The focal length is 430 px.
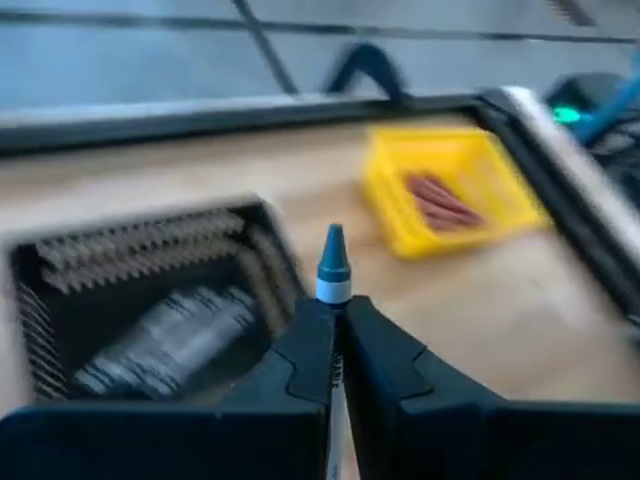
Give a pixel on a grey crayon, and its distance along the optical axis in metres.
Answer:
[332, 260], 0.099 metres

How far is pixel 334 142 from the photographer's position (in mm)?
433

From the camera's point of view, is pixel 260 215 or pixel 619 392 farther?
pixel 619 392

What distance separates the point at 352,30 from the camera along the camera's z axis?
2.308 metres

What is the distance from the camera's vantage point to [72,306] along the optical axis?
0.826ft

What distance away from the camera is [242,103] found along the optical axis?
0.393 metres

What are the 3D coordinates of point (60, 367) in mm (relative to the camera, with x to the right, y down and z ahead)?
(-145, 71, 232)

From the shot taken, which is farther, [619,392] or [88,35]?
[88,35]

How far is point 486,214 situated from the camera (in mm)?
453

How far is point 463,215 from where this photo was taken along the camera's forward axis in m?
0.429

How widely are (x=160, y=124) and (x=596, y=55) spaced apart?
4325 millimetres

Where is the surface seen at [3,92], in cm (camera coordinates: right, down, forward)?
(-97.5, -45.4, 127.0)

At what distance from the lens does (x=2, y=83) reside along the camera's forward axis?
1285mm

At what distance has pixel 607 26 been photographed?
420.8cm

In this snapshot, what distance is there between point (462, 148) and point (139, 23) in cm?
168.5

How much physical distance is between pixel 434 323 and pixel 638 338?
0.816 feet

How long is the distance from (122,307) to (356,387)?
226 mm
